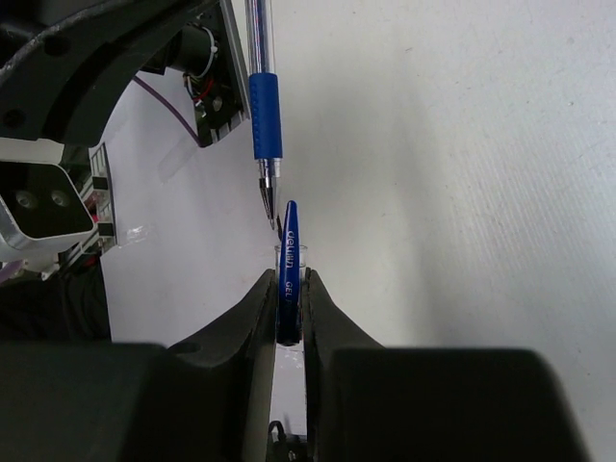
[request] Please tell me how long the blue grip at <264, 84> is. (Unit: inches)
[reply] 1.1 inches
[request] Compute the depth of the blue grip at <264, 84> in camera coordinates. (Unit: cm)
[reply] 12.9 centimeters
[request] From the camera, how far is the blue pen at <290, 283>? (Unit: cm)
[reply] 12.0 centimeters
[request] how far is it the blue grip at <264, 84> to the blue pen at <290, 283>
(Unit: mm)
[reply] 69 millimeters
